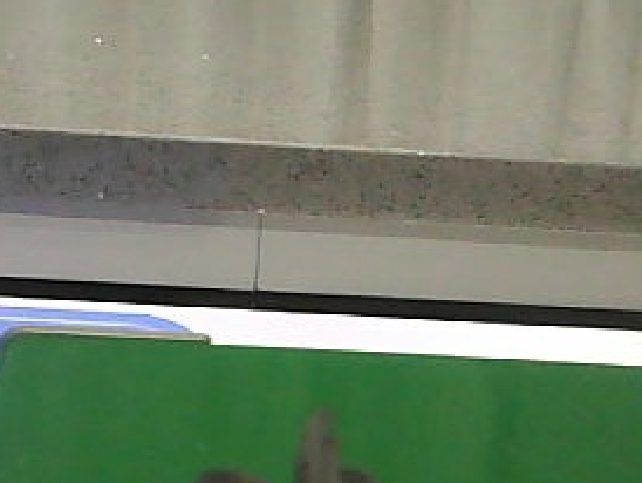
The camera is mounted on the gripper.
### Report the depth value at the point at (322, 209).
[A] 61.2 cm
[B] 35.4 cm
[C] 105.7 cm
A

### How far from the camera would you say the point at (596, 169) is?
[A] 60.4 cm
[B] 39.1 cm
A

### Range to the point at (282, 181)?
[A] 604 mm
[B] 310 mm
A

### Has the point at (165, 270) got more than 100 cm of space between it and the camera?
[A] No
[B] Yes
A

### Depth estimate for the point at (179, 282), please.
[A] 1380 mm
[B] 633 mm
B

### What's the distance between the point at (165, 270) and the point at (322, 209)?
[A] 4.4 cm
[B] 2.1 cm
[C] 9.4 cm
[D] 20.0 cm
C

